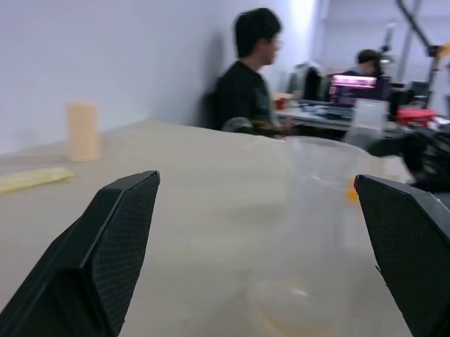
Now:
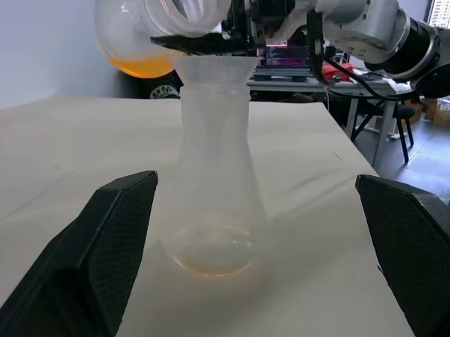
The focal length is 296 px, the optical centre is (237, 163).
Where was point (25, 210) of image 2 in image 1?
hidden
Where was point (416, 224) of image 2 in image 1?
on the gripper
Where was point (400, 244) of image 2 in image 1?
on the gripper
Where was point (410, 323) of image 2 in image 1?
on the gripper
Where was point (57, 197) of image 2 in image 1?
[153, 222]
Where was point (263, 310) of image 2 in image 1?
out of view
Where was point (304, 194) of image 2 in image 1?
hidden
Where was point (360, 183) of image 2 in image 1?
on the gripper
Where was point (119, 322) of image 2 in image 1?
on the gripper
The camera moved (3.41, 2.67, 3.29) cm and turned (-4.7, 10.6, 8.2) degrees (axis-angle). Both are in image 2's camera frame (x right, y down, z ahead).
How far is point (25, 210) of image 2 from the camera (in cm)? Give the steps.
Match in image 1: hidden, so can't triangulate
Depth: about 29.2 cm
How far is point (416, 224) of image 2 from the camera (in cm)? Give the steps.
Match in image 1: it moves with the camera, so can't triangulate
Depth: about 7.0 cm
